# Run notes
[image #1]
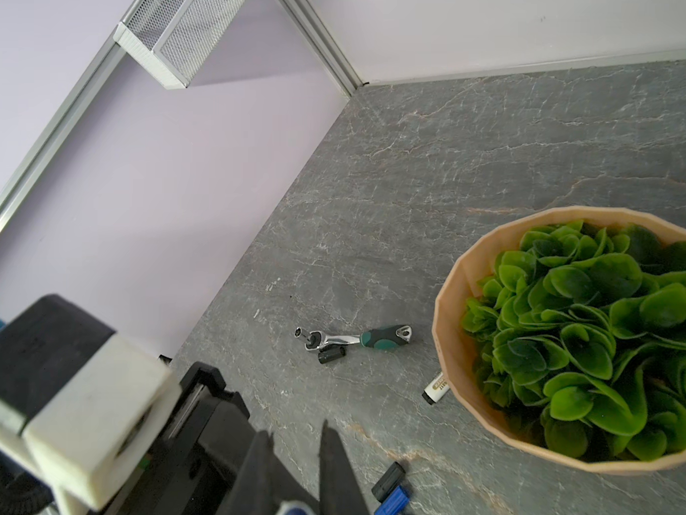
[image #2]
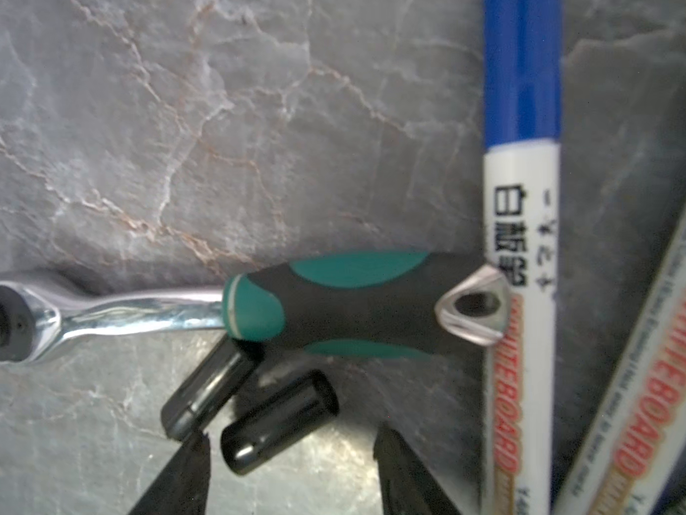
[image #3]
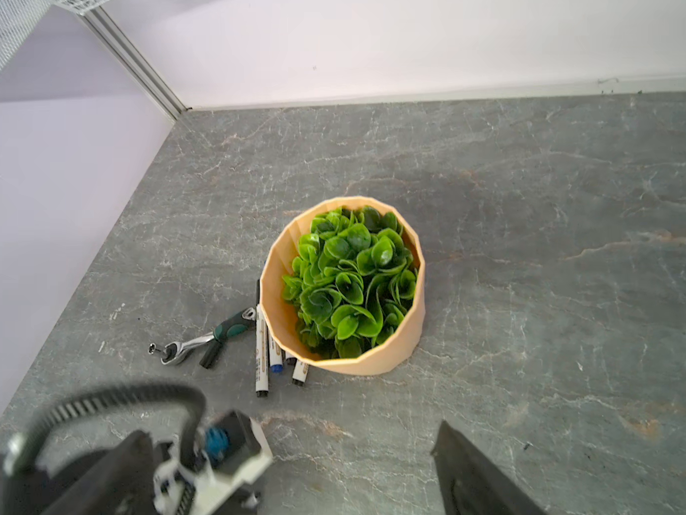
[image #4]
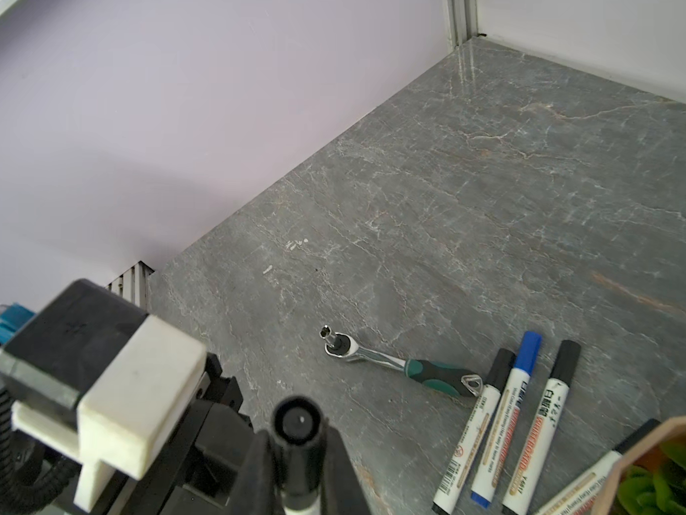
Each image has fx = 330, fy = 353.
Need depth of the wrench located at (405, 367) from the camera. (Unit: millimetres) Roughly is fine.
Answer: 322
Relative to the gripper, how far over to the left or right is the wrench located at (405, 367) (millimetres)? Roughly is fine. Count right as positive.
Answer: 110
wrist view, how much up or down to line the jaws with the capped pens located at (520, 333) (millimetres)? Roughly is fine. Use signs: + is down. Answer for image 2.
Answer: -41
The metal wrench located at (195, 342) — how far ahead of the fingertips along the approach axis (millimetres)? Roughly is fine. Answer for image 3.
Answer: 294
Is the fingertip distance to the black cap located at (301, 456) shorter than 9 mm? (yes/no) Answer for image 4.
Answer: no
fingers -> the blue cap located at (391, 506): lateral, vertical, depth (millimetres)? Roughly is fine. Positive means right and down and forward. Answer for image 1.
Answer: [89, 230, 110]
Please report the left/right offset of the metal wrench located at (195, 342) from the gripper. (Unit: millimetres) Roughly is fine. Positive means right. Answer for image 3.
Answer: -128
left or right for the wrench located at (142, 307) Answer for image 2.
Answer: left
